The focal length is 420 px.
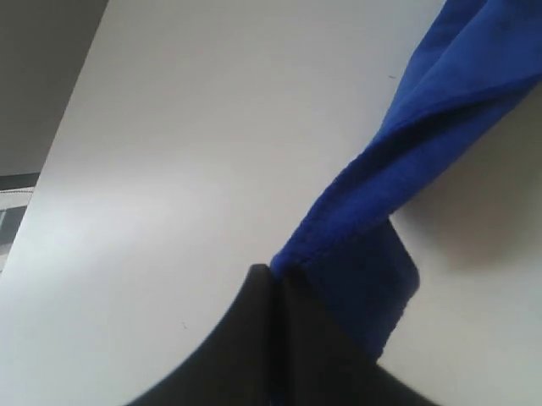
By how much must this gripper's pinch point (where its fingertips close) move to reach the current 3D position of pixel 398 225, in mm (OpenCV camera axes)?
(115, 5, 260)

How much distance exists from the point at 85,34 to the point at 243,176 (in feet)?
0.975

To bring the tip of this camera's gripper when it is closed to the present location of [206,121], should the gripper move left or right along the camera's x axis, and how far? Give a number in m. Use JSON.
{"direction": "left", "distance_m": 0.072}

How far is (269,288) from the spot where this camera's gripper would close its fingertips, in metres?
0.021

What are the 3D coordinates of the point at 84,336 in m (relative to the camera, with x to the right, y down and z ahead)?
(-0.255, 0.209, 0.580)

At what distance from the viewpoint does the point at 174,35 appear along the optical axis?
478 millimetres

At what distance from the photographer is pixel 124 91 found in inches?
20.34

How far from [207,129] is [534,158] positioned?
31.2 centimetres

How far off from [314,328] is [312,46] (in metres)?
0.364

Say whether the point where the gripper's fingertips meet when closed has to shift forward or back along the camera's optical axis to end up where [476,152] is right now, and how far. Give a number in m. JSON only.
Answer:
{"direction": "forward", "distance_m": 0.225}

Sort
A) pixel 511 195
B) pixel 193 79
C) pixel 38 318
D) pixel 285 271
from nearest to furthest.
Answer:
pixel 285 271
pixel 511 195
pixel 193 79
pixel 38 318

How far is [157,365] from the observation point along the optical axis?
523 mm

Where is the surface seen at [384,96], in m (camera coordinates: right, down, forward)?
(0.104, -0.080, 0.379)

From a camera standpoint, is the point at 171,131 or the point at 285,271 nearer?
the point at 285,271

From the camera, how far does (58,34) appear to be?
1.716 feet

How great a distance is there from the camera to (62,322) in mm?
599

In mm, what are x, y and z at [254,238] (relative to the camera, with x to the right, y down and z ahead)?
(-16, 59, 448)

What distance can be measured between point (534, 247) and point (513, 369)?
0.104m

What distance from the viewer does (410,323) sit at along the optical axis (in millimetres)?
382

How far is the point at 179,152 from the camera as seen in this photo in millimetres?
486

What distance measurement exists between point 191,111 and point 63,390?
1.494 ft

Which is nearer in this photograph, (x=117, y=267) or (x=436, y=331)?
(x=436, y=331)

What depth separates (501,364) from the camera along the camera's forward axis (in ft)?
1.152

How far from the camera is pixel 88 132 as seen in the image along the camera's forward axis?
0.550 metres

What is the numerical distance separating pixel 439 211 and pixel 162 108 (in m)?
0.323

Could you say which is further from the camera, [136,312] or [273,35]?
[136,312]

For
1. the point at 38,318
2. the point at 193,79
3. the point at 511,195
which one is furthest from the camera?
the point at 38,318
